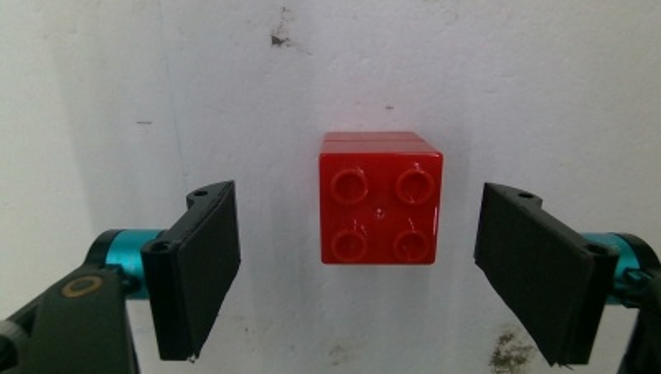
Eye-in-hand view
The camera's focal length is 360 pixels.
<question>the depth at pixel column 487, row 173, in centimeters? Leave out the unit.</question>
<answer>12.8</answer>
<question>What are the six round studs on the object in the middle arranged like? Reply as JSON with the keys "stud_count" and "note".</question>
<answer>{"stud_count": 4, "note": "There are four round studs, not six, arranged two by two."}</answer>
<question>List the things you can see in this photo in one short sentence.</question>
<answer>A red toy brick, two black gripper jaws with teal parts behind them, and a scuffed whitish surface.</answer>
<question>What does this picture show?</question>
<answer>A gripper's open jaws sit on either side of a red toy brick with round studs, against a pale surface with a few dark marks.</answer>
<question>Would pixel column 345, row 68 be farther from the viewpoint than the red brick at column 378, row 196? (Y/N)</question>
<answer>Y</answer>
<question>Depth order question: does pixel column 427, row 170 come after pixel column 450, row 177 going away from the camera? (Y/N)</question>
<answer>N</answer>
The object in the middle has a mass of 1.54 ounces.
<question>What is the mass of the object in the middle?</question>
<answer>1.54 ounces</answer>
